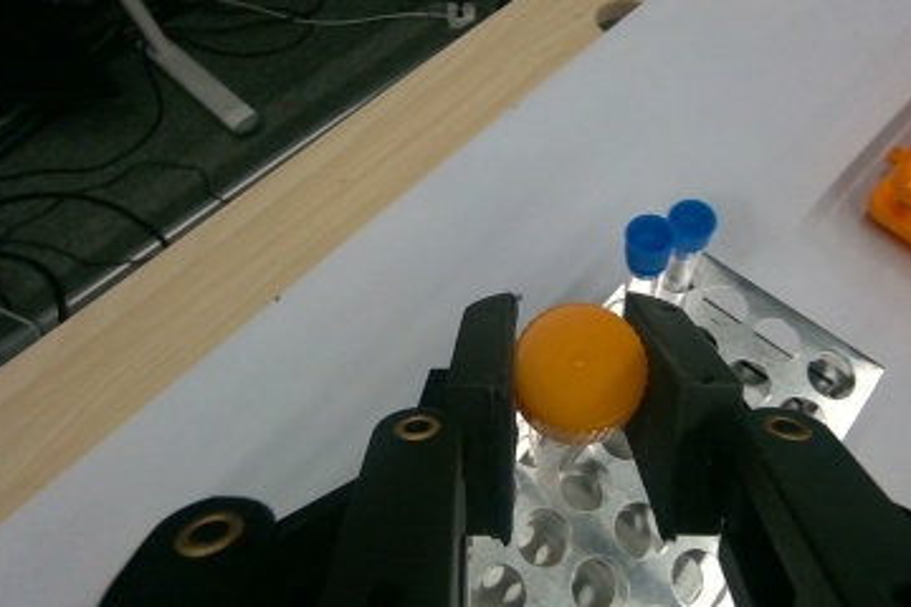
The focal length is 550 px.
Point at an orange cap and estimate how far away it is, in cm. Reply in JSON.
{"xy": [580, 352], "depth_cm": 8.9}
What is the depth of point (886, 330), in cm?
30.0
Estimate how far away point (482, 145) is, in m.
0.361
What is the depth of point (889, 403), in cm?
28.2
